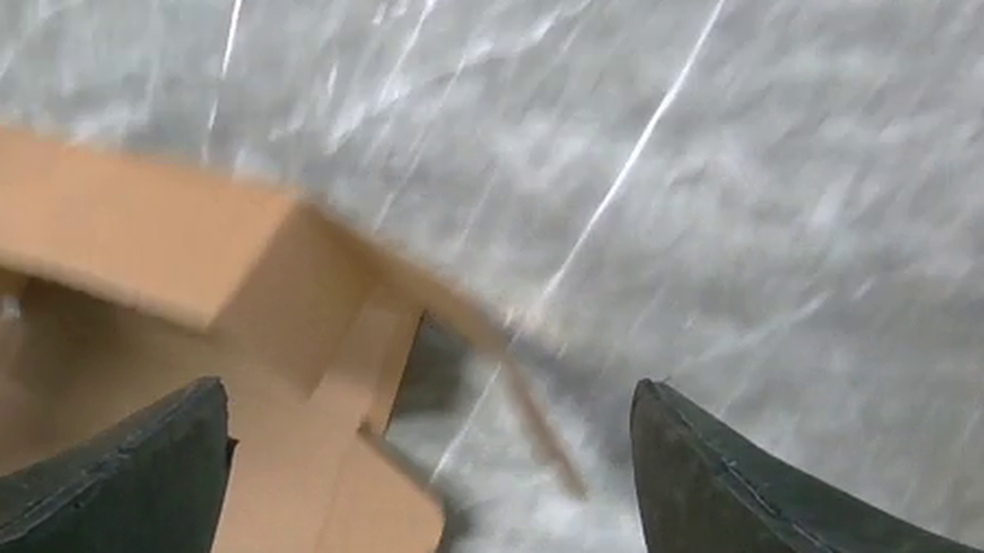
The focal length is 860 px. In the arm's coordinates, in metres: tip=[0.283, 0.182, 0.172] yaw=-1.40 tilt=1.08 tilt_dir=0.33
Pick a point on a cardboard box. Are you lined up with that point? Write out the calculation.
Cardboard box: pixel (151, 276)
Where the gripper would land, going straight down: (581, 427)
Offset right in the image ≈ -0.106 m
Offset up in the image ≈ 0.041 m
Image right, in the arm's axes = (cos(yaw), sin(yaw)) = (cos(-1.40), sin(-1.40)) = (0.170, -0.985)
Image up, in the arm's axes = (-sin(yaw), cos(yaw)) = (0.985, 0.170)
Move = offset right × image right + offset up × image up = -0.106 × (0.170, -0.985) + 0.041 × (0.985, 0.170) = (0.022, 0.111) m
Target = tip + move = (0.283, 0.182) + (0.022, 0.111) = (0.305, 0.293) m
Length of the move = √(0.022² + 0.111²) = 0.113 m
Lined up (within 0.02 m)? 0.113 ≥ 0.02, so no
